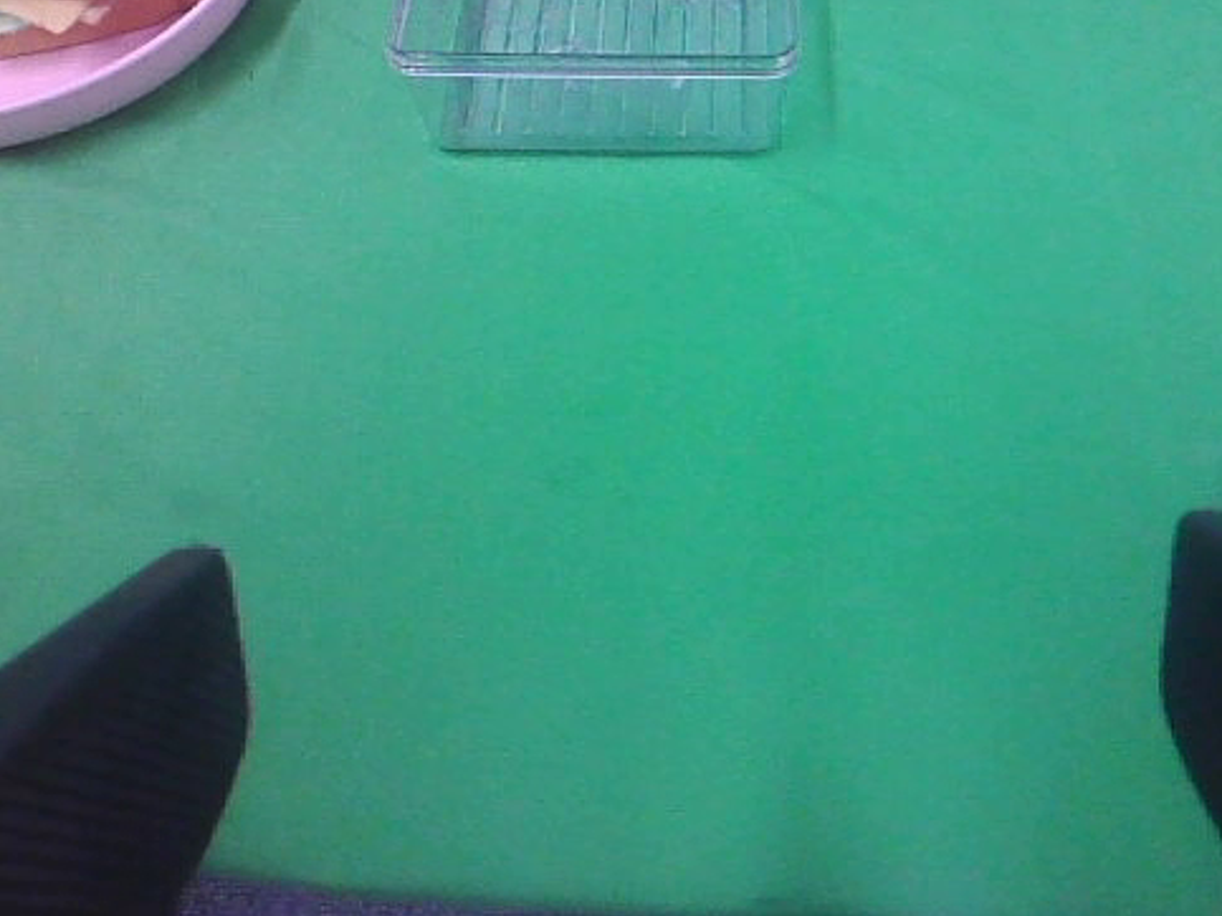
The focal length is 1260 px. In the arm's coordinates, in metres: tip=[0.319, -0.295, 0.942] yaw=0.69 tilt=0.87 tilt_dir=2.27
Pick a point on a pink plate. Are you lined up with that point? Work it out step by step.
Pink plate: at (18, 99)
Spot straight below the gripper: (681, 845)
Offset right in the image ≈ -0.218 m
Offset up in the image ≈ 0.231 m
Image right, in the arm's axes = (cos(yaw), sin(yaw)) = (cos(0.69), sin(0.69)) = (0.771, 0.637)
Image up, in the arm's axes = (-sin(yaw), cos(yaw)) = (-0.637, 0.771)
Move = offset right * image right + offset up * image up = -0.218 * (0.771, 0.637) + 0.231 * (-0.637, 0.771) = (-0.315, 0.039) m
Target = tip + move = (0.319, -0.295) + (-0.315, 0.039) = (0.004, -0.256) m
Distance to move = sqrt((-0.315)^2 + 0.039^2) = 0.317 m
Lined up (within 0.02 m)? 0.317 >= 0.02, so no
